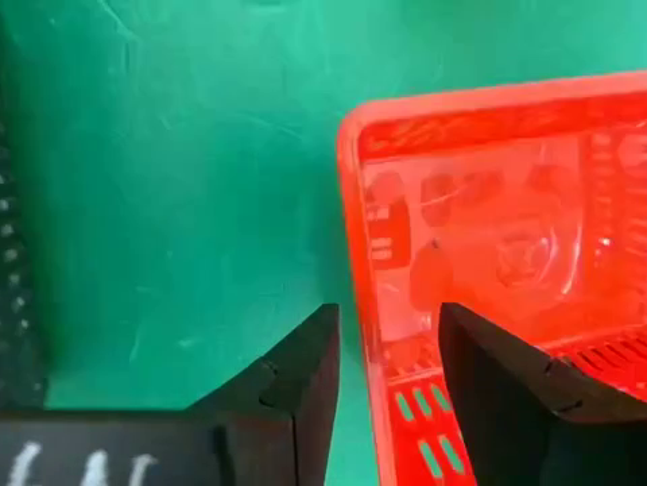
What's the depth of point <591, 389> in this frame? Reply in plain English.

2.4 in.

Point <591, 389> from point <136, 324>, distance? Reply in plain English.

That's roughly 5.0 in.

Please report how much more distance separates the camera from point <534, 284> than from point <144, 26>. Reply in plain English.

Approximately 1.1 in.

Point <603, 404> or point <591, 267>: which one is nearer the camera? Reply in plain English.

That's point <603, 404>.

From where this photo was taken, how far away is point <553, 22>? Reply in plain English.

The camera is 5.5 in from point <553, 22>.

